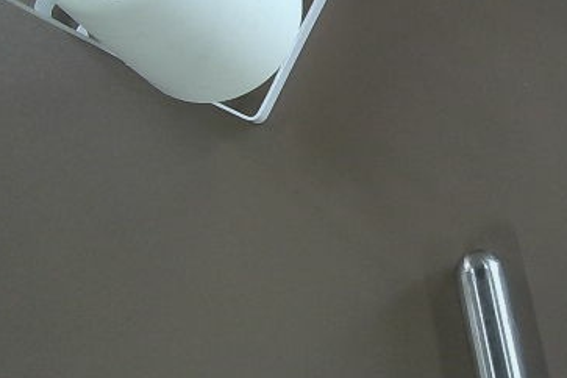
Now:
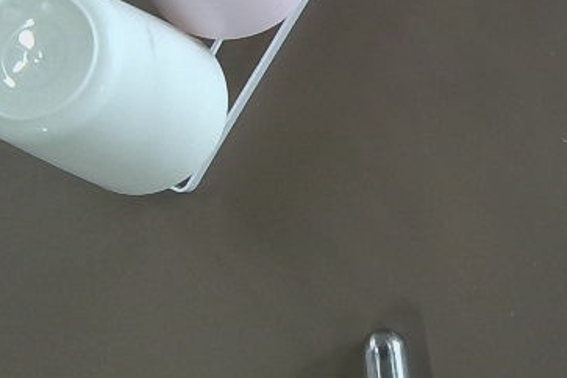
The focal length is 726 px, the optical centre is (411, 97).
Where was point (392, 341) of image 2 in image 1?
[489, 260]
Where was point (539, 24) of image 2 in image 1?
out of view
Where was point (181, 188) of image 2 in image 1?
[254, 115]
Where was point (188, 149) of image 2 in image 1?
[263, 44]
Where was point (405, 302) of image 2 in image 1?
[496, 222]
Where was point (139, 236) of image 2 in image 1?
[212, 172]
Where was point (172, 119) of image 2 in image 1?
[249, 0]
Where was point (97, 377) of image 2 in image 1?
[179, 320]
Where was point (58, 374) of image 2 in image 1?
[138, 319]
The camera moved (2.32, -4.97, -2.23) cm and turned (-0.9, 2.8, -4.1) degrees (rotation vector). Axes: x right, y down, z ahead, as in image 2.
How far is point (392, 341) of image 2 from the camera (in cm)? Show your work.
In image 1: (489, 260)
Lens distortion: small
Without the rotation = (489, 260) rotated by (0.9, -2.8, 4.1) degrees = (442, 251)
Disparity in y = 251 − 341 = -90 px
Pixels from centre = 251 − 97 = 154 px
Depth = (focal length × move down − pixels from centre × move ahead) ÷ disparity = (726 × (-4.97) − 154 × (-2.23)) ÷ (-90) = (-3608.22 − (-343.42)) ÷ (-90) = -3264.8 ÷ (-90) = 36.3 cm
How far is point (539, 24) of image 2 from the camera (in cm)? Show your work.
In image 1: out of view, so can't triangulate
Estimated depth ≈ 40.3 cm
